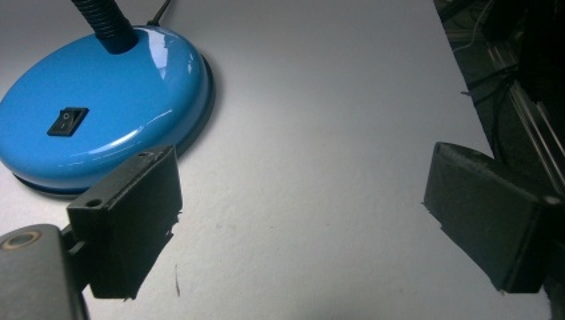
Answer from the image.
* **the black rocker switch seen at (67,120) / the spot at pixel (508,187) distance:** 20.3 cm
